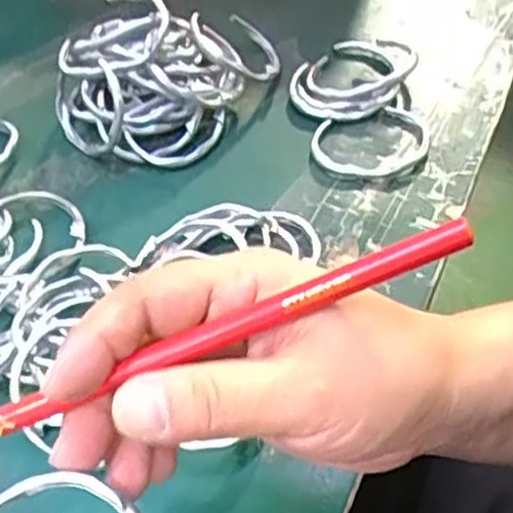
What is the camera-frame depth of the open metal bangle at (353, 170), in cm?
43.1
